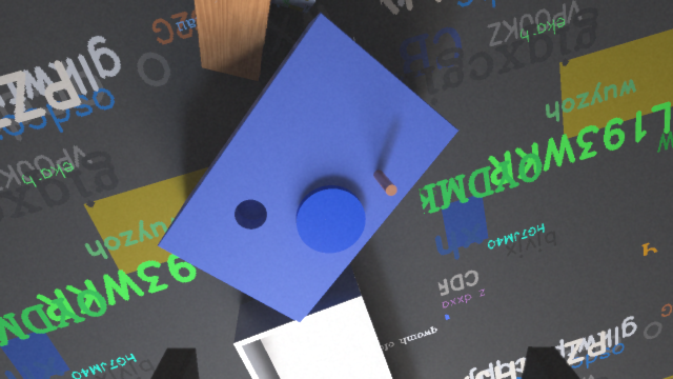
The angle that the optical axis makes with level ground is 69°.
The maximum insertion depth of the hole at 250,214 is 15 mm.
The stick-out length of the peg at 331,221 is 7 mm.
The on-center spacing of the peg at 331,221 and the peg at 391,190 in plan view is 41 mm.
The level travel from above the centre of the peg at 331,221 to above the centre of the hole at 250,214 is 49 mm.
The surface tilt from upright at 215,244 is 90°.
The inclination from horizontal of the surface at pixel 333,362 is 0°.
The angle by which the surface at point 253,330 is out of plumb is 1°.
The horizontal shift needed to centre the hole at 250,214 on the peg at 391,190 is 82 mm.
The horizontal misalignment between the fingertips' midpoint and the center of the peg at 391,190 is 42 mm.
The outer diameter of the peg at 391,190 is 6 mm.
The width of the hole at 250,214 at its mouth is 20 mm.
